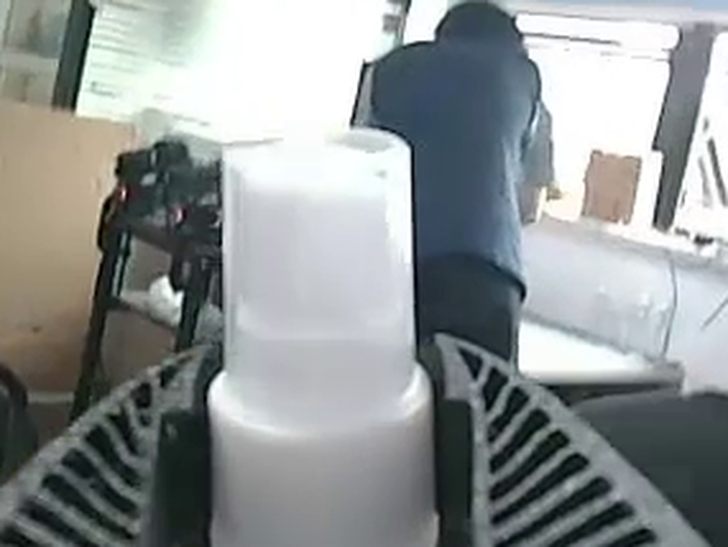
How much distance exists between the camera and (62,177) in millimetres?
2477

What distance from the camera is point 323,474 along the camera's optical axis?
120 mm

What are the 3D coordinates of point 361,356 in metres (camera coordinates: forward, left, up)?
(0.119, 0.000, -0.008)

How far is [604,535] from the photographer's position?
0.330 feet

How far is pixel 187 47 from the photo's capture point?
285.3 cm

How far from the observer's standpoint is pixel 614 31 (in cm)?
258.9

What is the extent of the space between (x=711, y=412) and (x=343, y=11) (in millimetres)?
2437

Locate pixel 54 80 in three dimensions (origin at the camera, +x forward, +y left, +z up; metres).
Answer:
(2.695, 0.722, 0.451)

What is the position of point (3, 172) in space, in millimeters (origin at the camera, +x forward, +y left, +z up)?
(2426, 751, 212)

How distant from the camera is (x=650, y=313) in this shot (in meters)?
2.342

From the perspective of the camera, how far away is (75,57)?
8.868ft

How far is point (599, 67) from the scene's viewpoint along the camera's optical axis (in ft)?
8.564

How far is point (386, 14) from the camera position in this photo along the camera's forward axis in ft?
10.081
